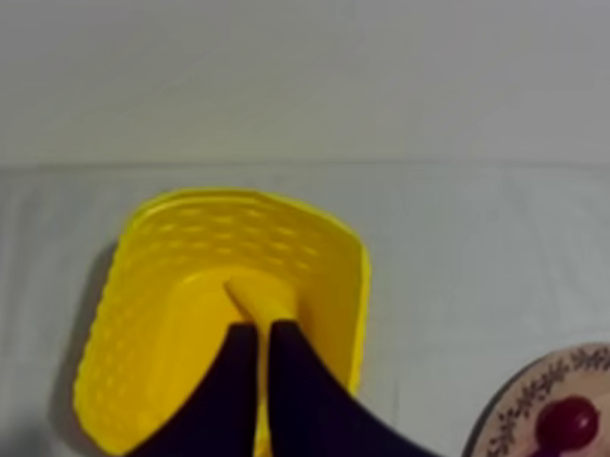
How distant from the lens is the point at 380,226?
0.61m

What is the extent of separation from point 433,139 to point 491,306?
7.49 inches

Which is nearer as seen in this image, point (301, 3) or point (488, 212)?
point (301, 3)

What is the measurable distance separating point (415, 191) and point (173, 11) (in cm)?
32.3

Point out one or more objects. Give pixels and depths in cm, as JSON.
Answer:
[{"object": "yellow basket", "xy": [126, 341], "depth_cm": 43.8}, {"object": "banana", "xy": [261, 295], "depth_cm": 53.1}]

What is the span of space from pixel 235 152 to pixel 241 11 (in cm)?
17.5

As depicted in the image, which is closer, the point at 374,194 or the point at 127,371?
the point at 127,371

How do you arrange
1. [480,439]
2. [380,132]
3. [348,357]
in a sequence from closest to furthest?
[348,357] → [480,439] → [380,132]

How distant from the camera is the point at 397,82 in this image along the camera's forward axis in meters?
0.56

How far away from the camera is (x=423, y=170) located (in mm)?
658

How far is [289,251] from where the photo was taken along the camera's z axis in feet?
1.66

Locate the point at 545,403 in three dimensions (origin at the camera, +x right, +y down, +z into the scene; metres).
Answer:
(0.229, 0.162, 0.501)

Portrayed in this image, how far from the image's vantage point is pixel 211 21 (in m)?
0.48

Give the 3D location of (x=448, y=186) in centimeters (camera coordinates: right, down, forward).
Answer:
(16.3, -4.7, 64.8)

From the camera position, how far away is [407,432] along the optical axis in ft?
1.60

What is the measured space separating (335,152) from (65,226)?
11.56 inches

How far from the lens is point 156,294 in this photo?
0.49 metres

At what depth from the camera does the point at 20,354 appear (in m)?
0.47
